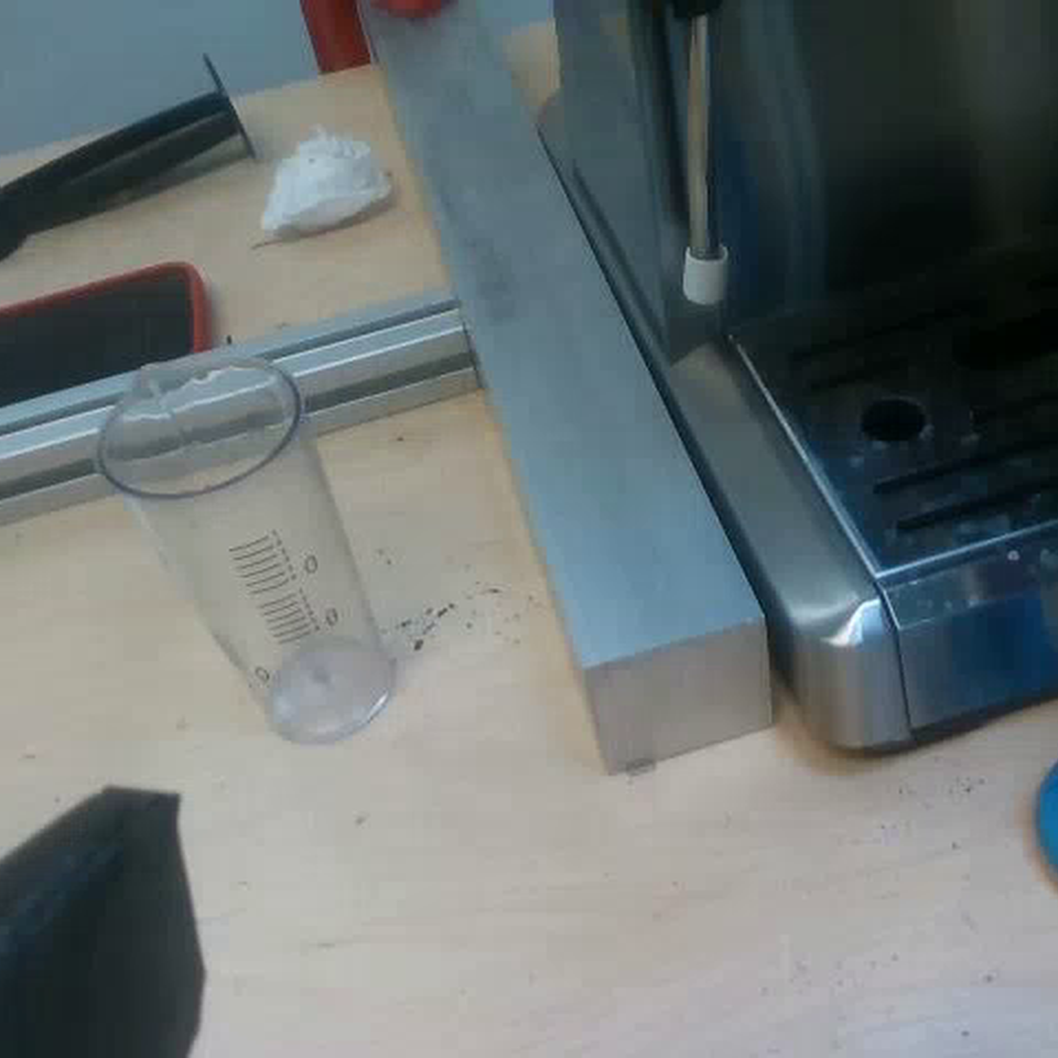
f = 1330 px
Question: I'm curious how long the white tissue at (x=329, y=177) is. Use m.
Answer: around 0.054 m

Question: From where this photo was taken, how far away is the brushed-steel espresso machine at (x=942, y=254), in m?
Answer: Around 0.433 m.

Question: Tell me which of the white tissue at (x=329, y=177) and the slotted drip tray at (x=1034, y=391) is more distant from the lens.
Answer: The white tissue is further away.

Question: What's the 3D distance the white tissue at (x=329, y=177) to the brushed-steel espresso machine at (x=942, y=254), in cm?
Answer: I'd say 28.7 cm.

